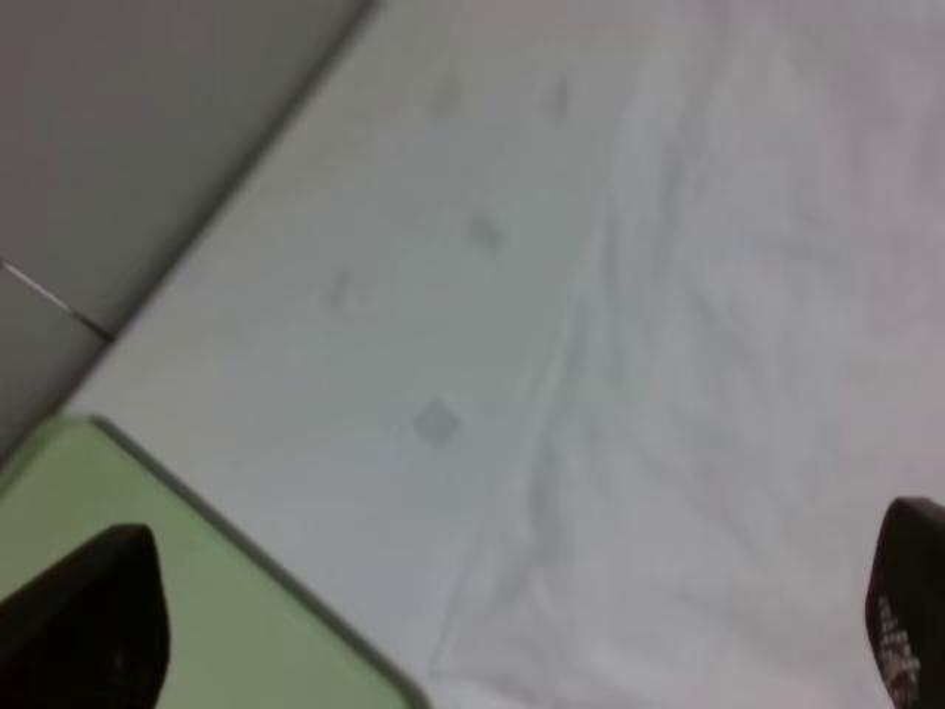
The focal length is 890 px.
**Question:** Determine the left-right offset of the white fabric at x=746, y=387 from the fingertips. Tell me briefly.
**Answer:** Approximately 128 mm to the right.

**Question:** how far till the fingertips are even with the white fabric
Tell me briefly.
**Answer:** 296 mm or so.

